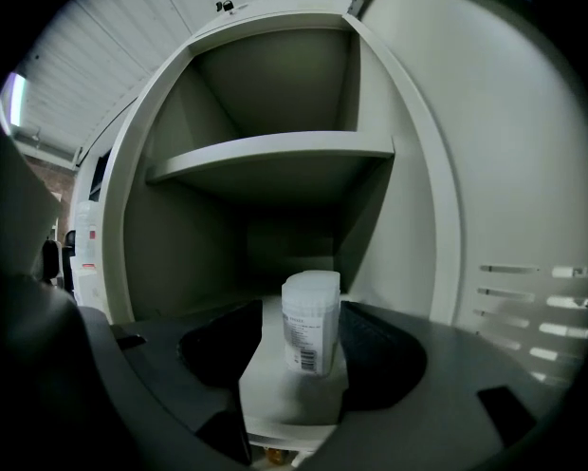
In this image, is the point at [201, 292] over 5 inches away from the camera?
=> yes
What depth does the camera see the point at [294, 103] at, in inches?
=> around 10.7 inches
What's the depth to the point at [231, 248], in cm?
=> around 37.7 centimetres
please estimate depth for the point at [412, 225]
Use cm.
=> around 9.7 centimetres
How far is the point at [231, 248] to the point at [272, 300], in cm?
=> around 19.2 centimetres
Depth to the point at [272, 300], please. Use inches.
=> around 10.5 inches
